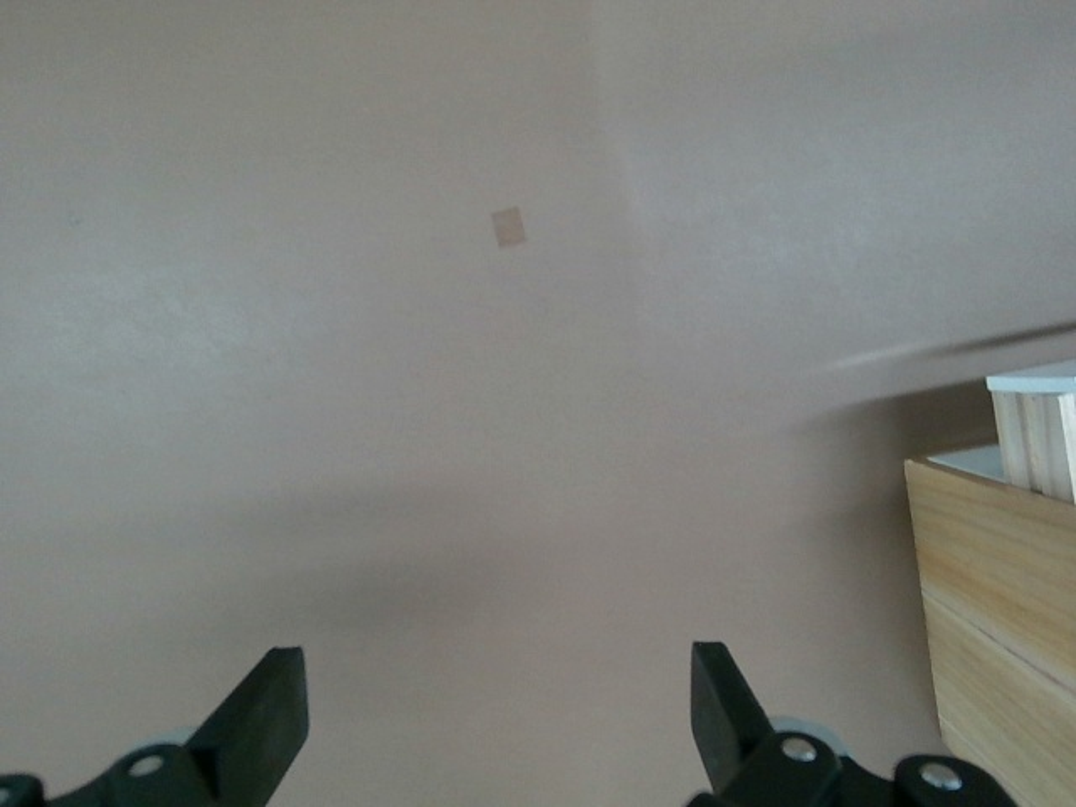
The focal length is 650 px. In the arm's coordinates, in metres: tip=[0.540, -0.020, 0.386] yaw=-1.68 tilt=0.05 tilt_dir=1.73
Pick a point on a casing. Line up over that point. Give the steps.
Casing: at (991, 622)
Going straight down, the gripper lands at: (555, 436)
Error right in the picture ≈ 0.307 m
Error up in the picture ≈ -0.121 m
Picture right, in the arm's axes = (cos(yaw), sin(yaw)) = (cos(-1.68), sin(-1.68)) = (-0.109, -0.994)
Picture up, in the arm's axes = (-sin(yaw), cos(yaw)) = (0.994, -0.109)
Move = error right × picture right + error up × picture up = 0.307 × (-0.109, -0.994) + (-0.121) × (0.994, -0.109) = (-0.154, -0.292) m
Target = tip + move = (0.540, -0.020) + (-0.154, -0.292) = (0.386, -0.312) m
Length of the move = √((-0.154)² + (-0.292)²) = 0.330 m
Lined up to begin with (within 0.02 m)? 0.330 ≥ 0.02, so no
